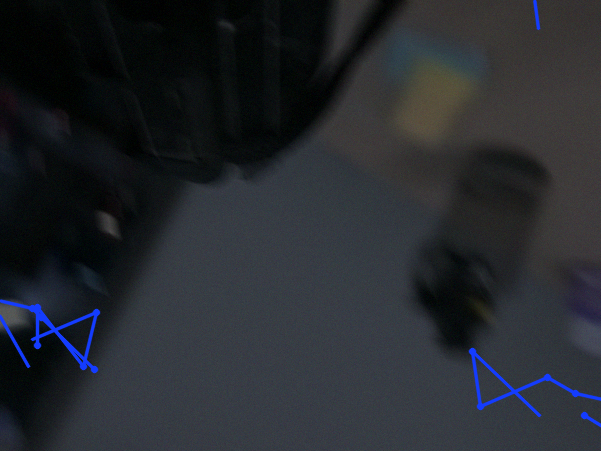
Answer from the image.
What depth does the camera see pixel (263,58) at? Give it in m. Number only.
0.062
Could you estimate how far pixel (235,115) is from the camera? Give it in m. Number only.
0.070
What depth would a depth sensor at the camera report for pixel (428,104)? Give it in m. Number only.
0.417
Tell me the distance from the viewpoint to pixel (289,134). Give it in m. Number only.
0.075
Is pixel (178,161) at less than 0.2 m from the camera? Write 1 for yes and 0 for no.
1
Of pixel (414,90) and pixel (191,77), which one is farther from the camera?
pixel (414,90)
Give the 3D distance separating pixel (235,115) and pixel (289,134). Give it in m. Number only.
0.009
